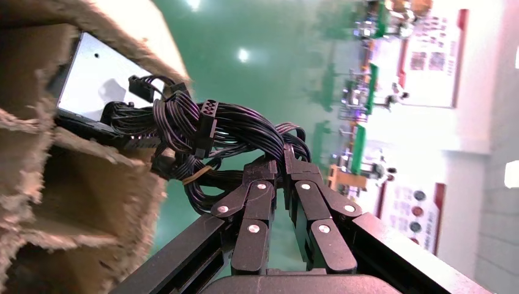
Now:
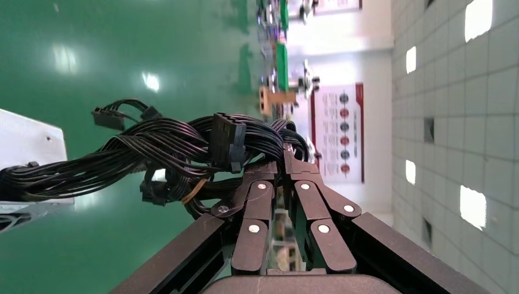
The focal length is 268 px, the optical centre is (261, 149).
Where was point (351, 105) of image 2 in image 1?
[427, 204]
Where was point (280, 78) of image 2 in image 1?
[354, 159]
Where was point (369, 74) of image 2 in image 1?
[456, 177]
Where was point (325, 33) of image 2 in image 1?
[411, 125]
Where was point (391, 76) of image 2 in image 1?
[483, 185]
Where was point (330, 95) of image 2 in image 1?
[404, 189]
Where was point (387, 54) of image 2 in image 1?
[481, 160]
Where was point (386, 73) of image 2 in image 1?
[477, 180]
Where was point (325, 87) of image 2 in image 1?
[401, 180]
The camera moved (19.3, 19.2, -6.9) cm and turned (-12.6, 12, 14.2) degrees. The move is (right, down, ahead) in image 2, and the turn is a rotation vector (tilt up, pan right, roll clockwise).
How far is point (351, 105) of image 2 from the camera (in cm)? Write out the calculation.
Match in image 1: (427, 204)
Lens distortion: small
Without the rotation = (427, 204) rotated by (12.6, -12, -14.2) degrees = (358, 111)
Disparity in x = 358 - 351 = 7 px, too small to triangulate
Estimated depth ≈ 705.1 cm
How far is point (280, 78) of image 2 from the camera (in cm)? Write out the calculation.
Match in image 1: (354, 159)
Lens distortion: small
Without the rotation = (354, 159) rotated by (12.6, -12, -14.2) degrees = (289, 85)
Disparity in x = 289 - 280 = 9 px, too small to triangulate
Estimated depth ≈ 648.2 cm
